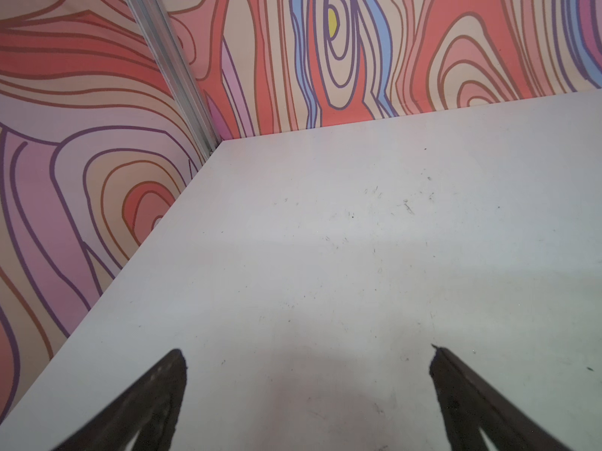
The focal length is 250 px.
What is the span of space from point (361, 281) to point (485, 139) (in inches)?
9.57

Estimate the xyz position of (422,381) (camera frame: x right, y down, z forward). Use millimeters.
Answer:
(73, 87, 151)

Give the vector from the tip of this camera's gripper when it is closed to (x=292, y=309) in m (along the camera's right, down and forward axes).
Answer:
(-0.009, 0.014, 0.110)

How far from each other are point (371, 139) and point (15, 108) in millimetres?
399

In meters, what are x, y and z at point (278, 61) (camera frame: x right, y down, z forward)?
(-0.037, -0.255, 0.418)

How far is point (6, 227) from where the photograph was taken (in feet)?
0.820

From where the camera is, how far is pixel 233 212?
0.316 metres

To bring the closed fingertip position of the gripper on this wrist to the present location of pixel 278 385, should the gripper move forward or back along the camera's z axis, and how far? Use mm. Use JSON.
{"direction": "forward", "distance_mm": 74}

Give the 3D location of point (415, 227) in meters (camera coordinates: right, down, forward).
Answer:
(0.107, 0.002, 0.233)

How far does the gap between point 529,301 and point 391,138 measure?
24.7 cm

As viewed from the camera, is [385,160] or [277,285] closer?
[277,285]

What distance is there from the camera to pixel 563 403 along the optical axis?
0.130m

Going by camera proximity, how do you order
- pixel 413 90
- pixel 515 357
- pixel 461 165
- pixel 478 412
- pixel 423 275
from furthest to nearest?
pixel 413 90 → pixel 461 165 → pixel 423 275 → pixel 515 357 → pixel 478 412

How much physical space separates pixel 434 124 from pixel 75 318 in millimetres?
509

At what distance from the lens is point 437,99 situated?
0.404 m

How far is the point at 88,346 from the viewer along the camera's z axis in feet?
0.742

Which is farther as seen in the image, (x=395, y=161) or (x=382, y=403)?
(x=395, y=161)

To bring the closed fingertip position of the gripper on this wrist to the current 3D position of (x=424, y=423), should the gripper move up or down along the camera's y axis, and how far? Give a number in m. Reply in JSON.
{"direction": "down", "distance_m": 0.052}

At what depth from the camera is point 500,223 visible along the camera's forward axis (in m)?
0.214

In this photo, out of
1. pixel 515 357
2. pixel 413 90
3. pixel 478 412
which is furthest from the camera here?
pixel 413 90

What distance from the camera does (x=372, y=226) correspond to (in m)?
0.247

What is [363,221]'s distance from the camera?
25.4 cm

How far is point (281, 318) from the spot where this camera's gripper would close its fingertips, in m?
0.110

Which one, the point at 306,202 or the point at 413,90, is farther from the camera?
the point at 413,90

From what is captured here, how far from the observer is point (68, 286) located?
0.295 m

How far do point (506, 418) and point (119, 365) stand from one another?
250 millimetres

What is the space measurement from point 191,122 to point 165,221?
0.762ft
